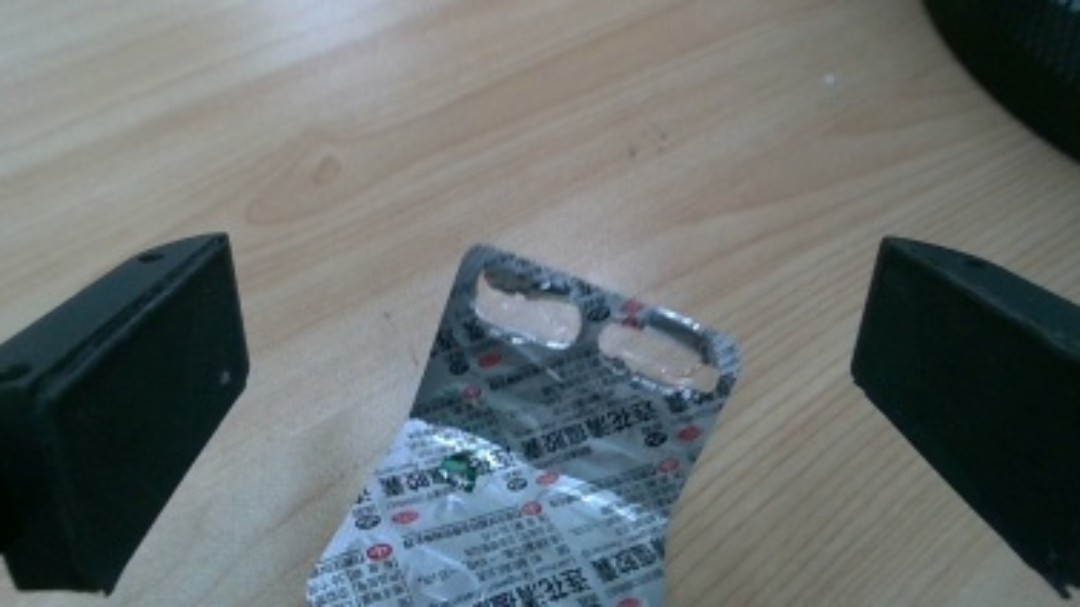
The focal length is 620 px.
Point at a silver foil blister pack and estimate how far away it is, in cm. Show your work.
Pixel: (511, 511)
Endpoints: (403, 426), (664, 520)
Size in the image = √((664 − 403)² + (520 − 426)²) = 277 px
Physical size ≈ 5.7 cm
Distance = focal length × physical size ÷ size in the image = 620 × 5.7 ÷ 277 = 12.8 cm
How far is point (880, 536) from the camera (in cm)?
13.1
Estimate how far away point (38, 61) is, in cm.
17.6
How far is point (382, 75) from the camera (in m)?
0.182
